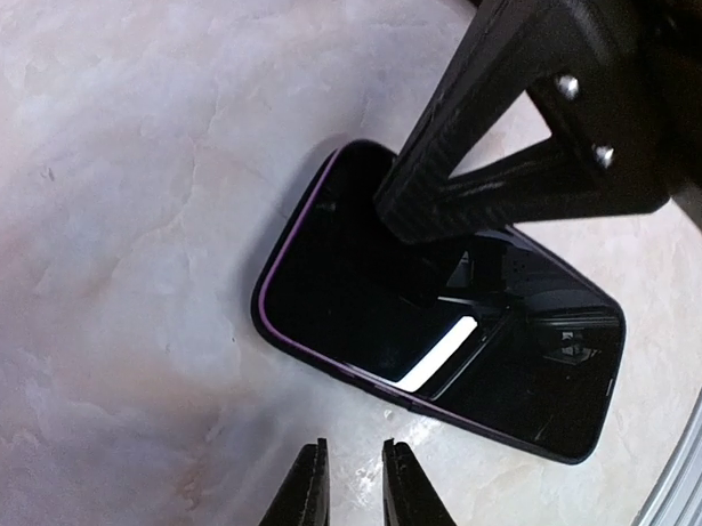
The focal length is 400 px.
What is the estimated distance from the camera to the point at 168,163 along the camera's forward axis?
5.16 inches

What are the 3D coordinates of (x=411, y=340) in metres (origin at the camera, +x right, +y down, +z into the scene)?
(0.019, 0.025, 0.126)

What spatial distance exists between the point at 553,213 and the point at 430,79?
0.101 meters

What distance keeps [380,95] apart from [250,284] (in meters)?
0.094

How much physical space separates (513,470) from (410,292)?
85 millimetres

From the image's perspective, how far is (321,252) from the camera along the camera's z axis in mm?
123

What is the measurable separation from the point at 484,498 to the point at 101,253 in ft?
0.542

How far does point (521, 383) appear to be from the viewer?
0.438ft

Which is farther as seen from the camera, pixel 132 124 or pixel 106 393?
pixel 132 124

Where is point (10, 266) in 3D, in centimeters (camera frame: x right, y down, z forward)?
(-12.2, 0.2, 10.9)

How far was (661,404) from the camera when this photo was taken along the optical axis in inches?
6.41

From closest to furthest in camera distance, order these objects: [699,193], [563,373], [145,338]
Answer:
[699,193], [145,338], [563,373]

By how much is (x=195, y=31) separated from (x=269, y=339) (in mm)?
133

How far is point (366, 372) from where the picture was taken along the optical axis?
0.120m

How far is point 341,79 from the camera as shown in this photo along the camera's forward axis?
156 mm

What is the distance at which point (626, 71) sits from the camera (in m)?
0.063

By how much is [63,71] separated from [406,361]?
0.180 metres

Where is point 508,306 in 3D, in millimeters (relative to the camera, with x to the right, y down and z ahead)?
(57, 16, 137)

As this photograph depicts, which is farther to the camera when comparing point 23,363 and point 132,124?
point 132,124

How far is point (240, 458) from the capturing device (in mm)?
116

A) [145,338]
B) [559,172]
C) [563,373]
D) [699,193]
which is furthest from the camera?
[563,373]

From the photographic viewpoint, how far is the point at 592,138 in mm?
78

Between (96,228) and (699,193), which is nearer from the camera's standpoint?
(699,193)
